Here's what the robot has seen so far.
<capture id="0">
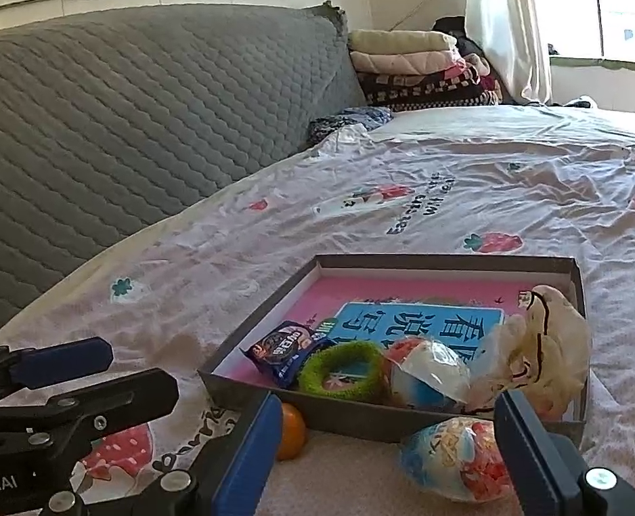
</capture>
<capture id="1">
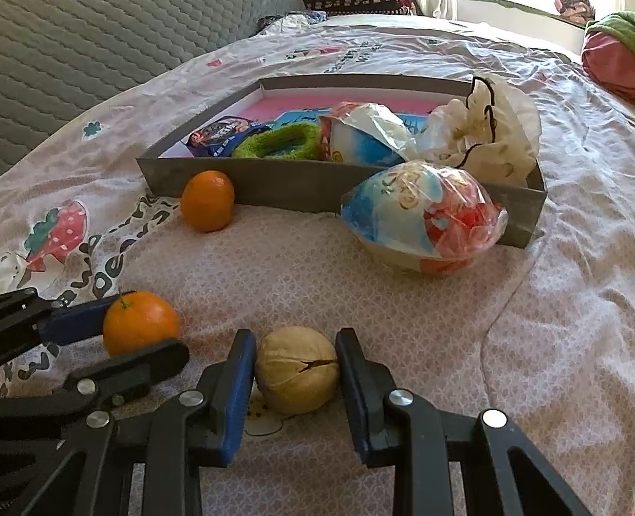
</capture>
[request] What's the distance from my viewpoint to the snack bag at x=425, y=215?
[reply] 11.7 cm.
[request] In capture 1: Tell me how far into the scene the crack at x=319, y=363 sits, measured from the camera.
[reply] 10.3 cm.
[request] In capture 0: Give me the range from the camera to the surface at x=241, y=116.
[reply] 120.7 cm.
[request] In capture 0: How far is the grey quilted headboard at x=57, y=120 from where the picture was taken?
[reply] 72.2 cm.
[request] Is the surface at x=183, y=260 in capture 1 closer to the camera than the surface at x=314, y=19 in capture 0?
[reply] Yes.
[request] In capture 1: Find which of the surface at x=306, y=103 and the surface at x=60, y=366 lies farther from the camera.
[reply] The surface at x=306, y=103.
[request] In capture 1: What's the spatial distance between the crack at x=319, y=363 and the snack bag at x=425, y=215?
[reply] 6.8 cm.
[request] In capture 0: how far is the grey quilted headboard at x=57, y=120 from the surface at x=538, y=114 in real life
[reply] 151.2 cm.
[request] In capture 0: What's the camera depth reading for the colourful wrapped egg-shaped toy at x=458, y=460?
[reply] 18.3 cm.
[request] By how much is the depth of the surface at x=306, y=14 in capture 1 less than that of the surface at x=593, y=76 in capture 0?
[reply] 93.8 cm.
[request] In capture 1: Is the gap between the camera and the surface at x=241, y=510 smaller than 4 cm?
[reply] No.
